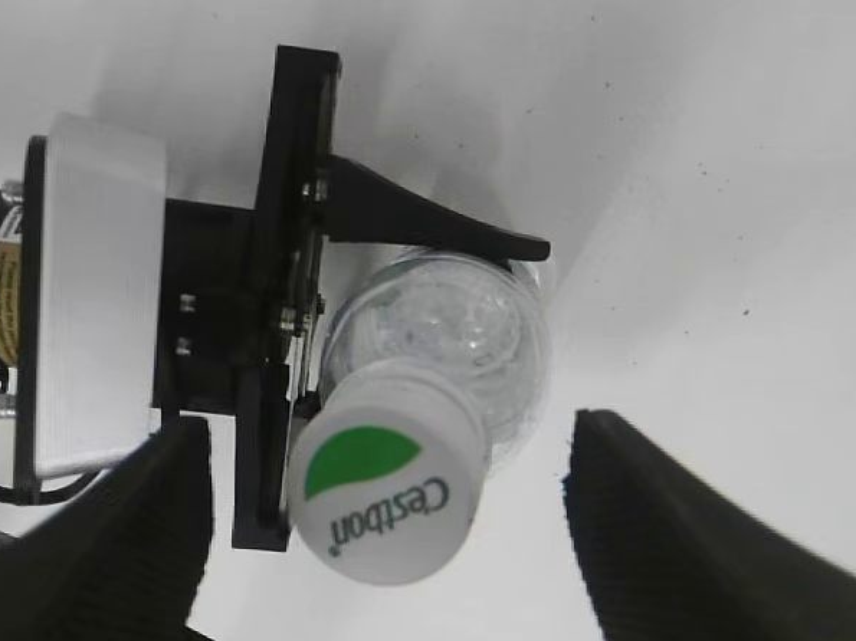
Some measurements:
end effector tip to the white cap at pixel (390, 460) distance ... 19 mm
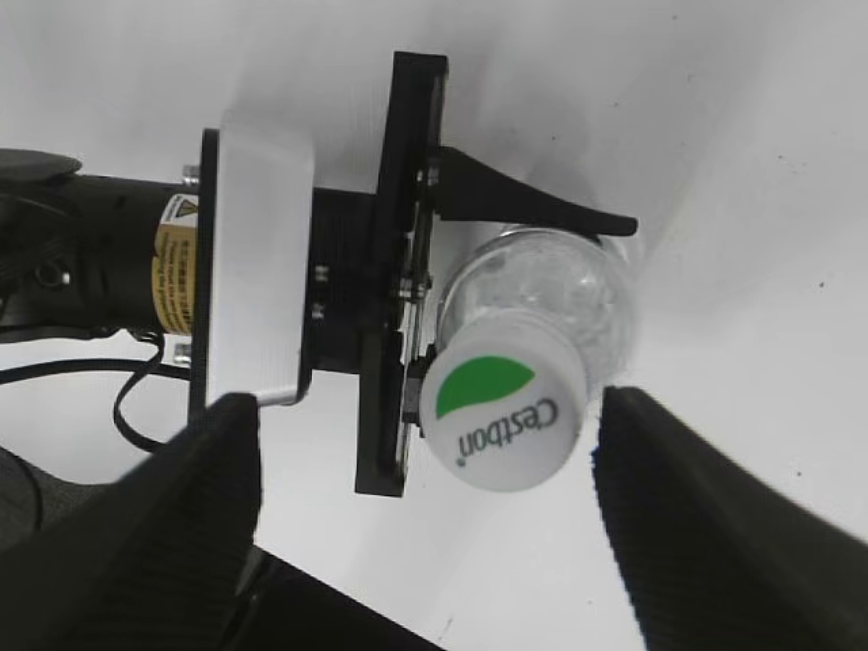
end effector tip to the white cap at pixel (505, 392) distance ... 17 mm
